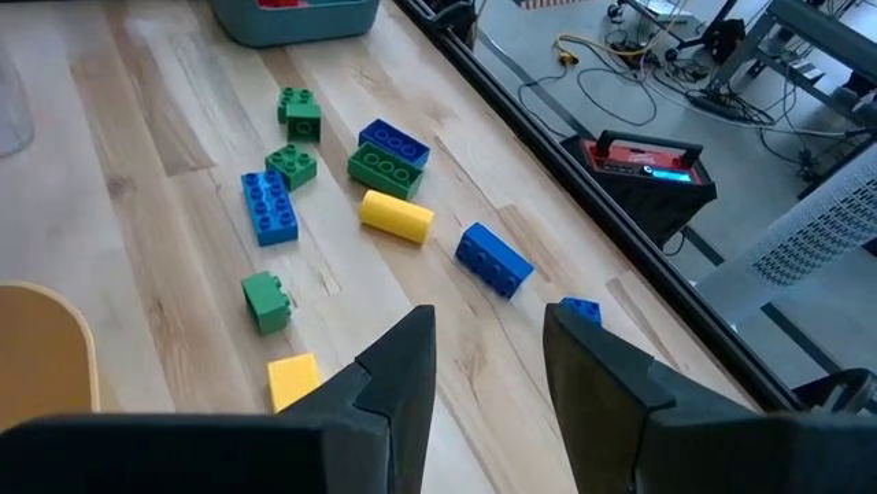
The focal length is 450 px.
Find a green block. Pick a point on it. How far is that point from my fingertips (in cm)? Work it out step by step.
Where the fingertips would meet: pixel (487, 325), depth ≈ 10.9 cm
Green block: pixel (376, 169), depth ≈ 42.1 cm
Ahead = object depth - fingertip depth = 42.1 - 10.9 = 31.2 cm
Right of the fingertips ≈ -7.5 cm
Down from the fingertips ≈ -9.4 cm
Total distance = sqrt(ahead^2 + right^2 + down^2) = sqrt(31.2^2 + (-7.5)^2 + (-9.4)^2) = 33.4 cm
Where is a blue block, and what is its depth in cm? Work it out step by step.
Position in the image: (485, 254)
Edges: (463, 236), (520, 283)
Span in the image = sqrt((520 - 463)^2 + (283 - 236)^2) = 74 px
Physical span ≈ 6.2 cm
Depth = focal length * physical span / span in the image = 450 * 6.2 / 74 = 37.7 cm
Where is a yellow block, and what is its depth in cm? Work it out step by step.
Position in the image: (398, 217)
Edges: (362, 205), (428, 228)
Span in the image = sqrt((428 - 362)^2 + (228 - 205)^2) = 70 px
Physical span ≈ 6.0 cm
Depth = focal length * physical span / span in the image = 450 * 6.0 / 70 = 38.6 cm
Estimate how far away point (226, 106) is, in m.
0.446
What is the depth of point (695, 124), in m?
2.590
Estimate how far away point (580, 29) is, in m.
2.977
